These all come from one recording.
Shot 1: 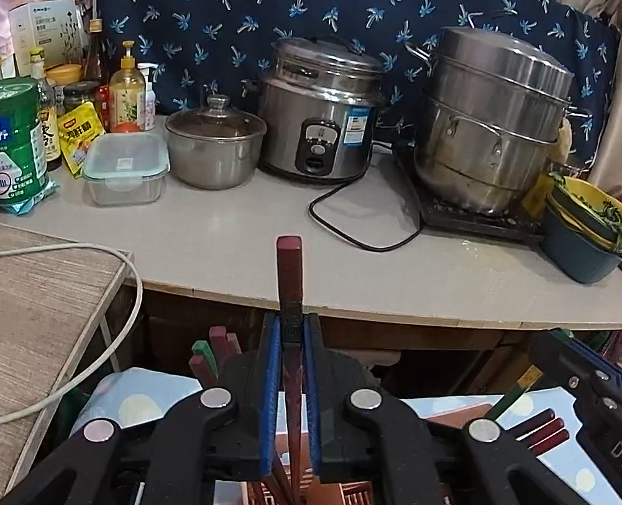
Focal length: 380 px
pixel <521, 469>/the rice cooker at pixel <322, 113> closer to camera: pixel <521, 469>
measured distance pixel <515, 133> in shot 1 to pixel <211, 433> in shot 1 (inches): 25.1
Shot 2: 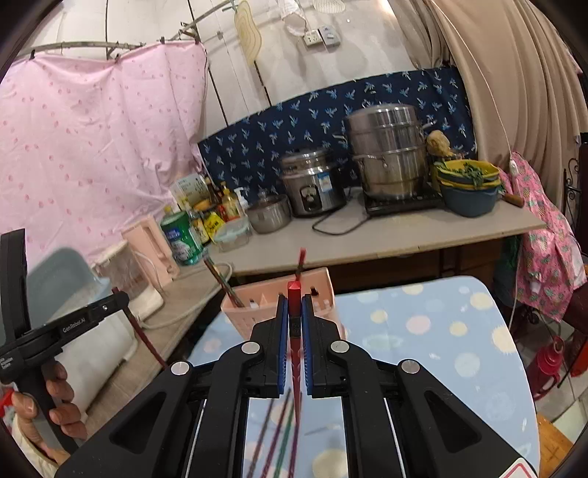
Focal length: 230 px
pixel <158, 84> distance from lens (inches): 29.8
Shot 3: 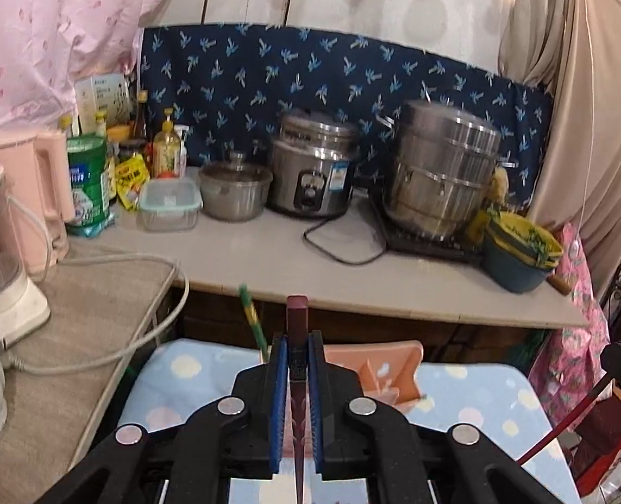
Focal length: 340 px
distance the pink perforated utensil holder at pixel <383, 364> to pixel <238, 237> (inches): 18.6
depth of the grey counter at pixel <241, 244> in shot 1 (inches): 21.8
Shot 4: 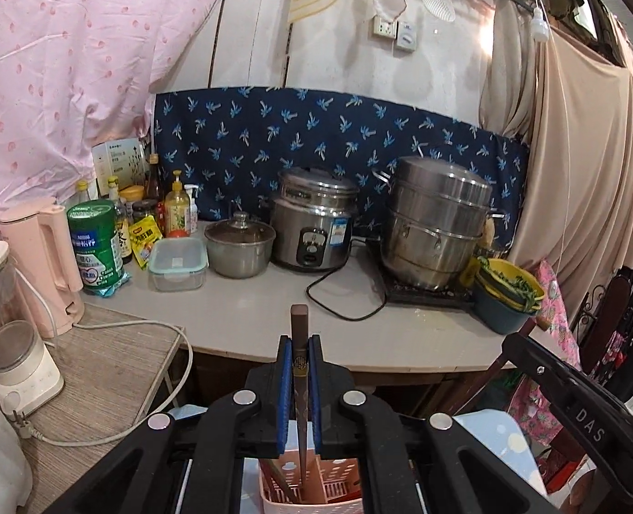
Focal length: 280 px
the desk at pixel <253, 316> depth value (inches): 22.7
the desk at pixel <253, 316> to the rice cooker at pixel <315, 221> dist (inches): 11.1
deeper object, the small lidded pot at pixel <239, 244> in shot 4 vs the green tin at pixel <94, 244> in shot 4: small lidded pot
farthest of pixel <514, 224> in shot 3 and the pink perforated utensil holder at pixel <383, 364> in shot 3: pixel <514, 224> in shot 3
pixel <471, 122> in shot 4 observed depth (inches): 37.3
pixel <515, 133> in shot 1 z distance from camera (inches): 21.5
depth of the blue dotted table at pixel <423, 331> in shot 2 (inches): 13.6
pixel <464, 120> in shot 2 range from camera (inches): 26.6
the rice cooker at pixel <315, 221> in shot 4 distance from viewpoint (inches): 27.6
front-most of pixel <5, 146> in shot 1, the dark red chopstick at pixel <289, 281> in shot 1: dark red chopstick at pixel <289, 281> in shot 1
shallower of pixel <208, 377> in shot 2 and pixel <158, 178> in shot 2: pixel <208, 377> in shot 2
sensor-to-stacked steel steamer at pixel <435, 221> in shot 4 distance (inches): 24.3
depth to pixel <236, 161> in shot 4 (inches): 36.3
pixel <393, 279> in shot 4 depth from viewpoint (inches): 28.8
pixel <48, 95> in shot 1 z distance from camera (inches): 21.7
